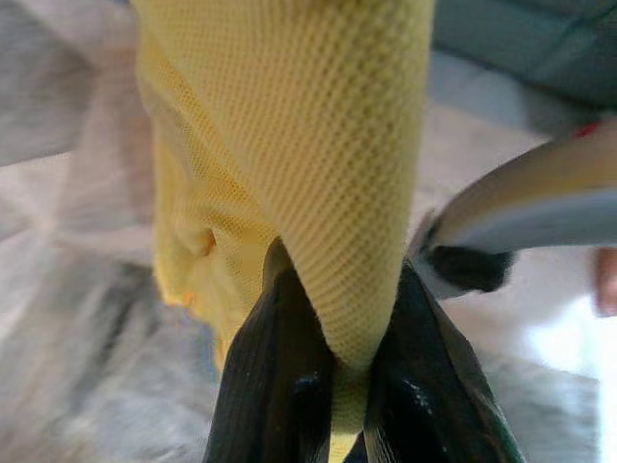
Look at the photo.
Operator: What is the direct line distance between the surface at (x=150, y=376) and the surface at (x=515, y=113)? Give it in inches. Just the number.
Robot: 39.8
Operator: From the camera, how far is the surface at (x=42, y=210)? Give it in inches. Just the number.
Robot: 29.4
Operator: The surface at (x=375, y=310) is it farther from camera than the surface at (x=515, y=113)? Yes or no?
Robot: No.
